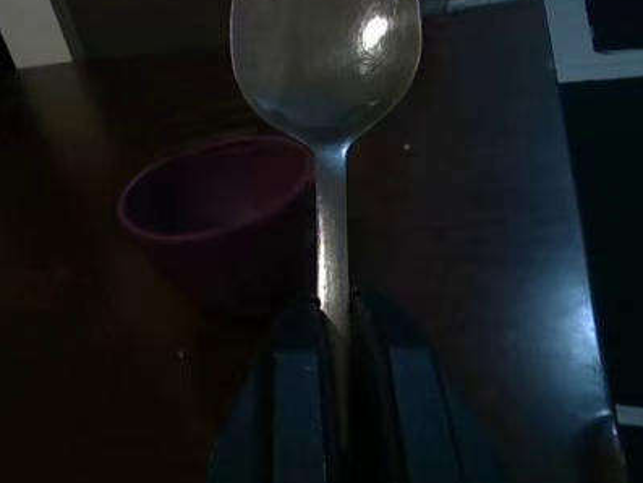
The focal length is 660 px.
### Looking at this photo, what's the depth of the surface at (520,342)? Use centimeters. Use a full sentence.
The surface at (520,342) lies at roughly 26.4 centimeters from the camera.

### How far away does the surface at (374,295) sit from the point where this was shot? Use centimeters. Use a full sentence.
Relative to the camera, the surface at (374,295) sits at a depth of 10.5 centimeters.

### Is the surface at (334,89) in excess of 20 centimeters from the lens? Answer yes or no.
no

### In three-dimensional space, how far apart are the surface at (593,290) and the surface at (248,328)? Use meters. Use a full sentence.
Taking depth into account, the surface at (593,290) and the surface at (248,328) are 0.145 meters apart.

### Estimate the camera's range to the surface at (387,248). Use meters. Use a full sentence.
The distance from the camera to the surface at (387,248) is 0.327 meters.

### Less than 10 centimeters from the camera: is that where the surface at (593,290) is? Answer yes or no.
no

